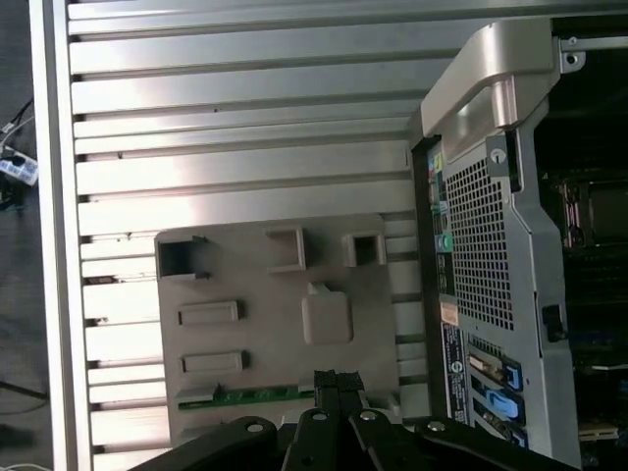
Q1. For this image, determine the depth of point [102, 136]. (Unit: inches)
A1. 14.8 inches

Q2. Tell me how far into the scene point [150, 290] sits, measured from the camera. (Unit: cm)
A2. 36.9 centimetres

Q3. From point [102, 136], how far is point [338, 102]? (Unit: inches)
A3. 9.1 inches

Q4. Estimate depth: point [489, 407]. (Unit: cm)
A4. 31.1 centimetres

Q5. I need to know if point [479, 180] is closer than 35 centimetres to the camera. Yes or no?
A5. yes

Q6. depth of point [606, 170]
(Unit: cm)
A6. 36.2 centimetres

